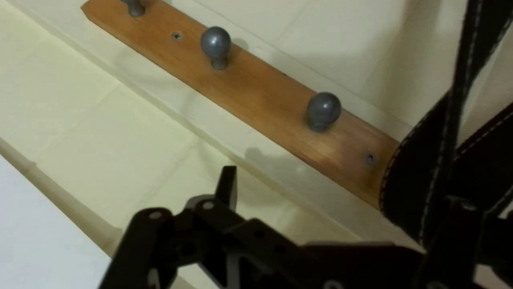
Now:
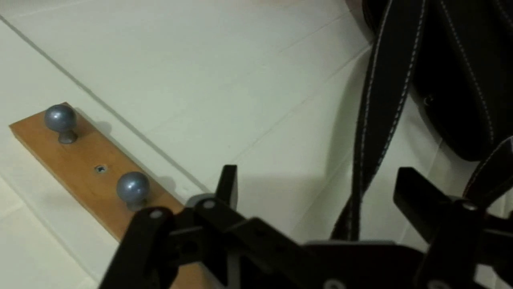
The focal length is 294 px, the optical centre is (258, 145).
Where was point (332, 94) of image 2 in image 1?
out of view
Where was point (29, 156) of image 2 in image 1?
[109, 36]
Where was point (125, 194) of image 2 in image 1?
[210, 51]
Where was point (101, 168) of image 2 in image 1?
[177, 36]
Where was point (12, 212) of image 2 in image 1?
[113, 88]
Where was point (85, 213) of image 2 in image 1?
[175, 79]
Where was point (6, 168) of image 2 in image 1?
[94, 49]
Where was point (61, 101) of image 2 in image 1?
out of view
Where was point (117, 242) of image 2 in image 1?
[209, 100]
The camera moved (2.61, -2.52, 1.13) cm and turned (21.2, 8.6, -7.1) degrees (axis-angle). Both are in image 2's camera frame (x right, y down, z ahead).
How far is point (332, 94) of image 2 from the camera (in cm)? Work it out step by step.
Same point in image 1: out of view, so can't triangulate
Estimated depth ≈ 40.8 cm
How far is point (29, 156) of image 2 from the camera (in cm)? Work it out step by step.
Same point in image 1: (109, 36)
Lens distortion: small
Corrected for the turn = (109, 36) rotated by (-21.2, -8.6, 7.1) degrees = (72, 125)
Parallax in x = 72 − 29 = 43 px
Pixels from centre = 72 − 258 = -186 px
Depth = (focal length × move right − pixels from centre × move ahead) / parallax = (294 × 2.61 − (-186) × 1.13) / 43 = (767.34 − (-210.18)) / 43 = 977.52 / 43 = 22.7 cm
